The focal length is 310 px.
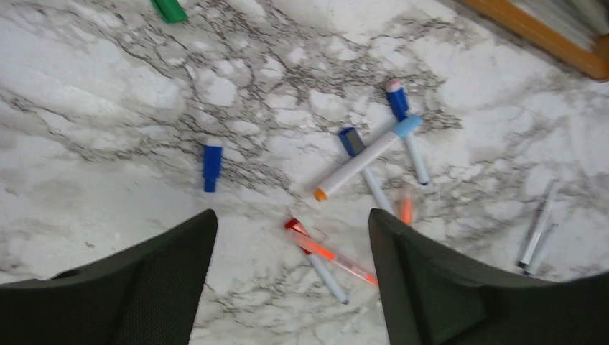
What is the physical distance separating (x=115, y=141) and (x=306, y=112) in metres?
0.142

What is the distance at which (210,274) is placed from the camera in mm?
249

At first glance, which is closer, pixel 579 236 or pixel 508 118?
pixel 508 118

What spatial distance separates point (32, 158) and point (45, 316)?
0.192m

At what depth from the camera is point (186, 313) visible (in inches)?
4.35

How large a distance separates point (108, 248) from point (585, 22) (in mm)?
564

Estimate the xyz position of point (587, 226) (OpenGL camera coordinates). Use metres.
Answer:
(0.438, -0.079, -0.482)

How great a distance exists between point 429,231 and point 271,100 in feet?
0.736

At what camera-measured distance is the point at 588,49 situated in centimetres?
39.8

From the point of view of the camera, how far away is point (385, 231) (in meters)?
0.118

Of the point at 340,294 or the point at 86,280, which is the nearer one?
the point at 86,280

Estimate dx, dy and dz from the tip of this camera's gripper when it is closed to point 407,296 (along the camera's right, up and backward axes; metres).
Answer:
(0.038, -0.018, 0.055)

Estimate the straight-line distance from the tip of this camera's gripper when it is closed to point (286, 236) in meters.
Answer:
0.128

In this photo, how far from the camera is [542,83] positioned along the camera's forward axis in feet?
1.253

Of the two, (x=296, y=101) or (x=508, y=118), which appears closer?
(x=296, y=101)

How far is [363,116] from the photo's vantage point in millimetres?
284

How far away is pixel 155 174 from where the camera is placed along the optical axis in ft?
0.725

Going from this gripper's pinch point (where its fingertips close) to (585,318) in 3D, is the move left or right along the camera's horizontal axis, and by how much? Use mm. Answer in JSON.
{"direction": "right", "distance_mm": 42}

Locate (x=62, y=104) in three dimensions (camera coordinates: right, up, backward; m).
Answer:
(-0.153, 0.045, -0.193)

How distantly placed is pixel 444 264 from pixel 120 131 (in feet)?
0.698

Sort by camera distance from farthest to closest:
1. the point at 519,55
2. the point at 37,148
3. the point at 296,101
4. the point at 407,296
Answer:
the point at 519,55 > the point at 296,101 > the point at 37,148 > the point at 407,296

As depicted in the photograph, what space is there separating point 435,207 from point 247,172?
212 mm

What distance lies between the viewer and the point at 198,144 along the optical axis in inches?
9.04

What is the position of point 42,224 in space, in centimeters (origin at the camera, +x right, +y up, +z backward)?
(-17.1, -3.1, -19.8)

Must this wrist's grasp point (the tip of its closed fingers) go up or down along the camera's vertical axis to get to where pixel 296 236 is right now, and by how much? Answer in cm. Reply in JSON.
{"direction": "down", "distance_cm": 3.0}

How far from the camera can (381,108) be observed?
29.1 cm

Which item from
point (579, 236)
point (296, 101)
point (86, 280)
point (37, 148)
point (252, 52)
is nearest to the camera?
point (86, 280)
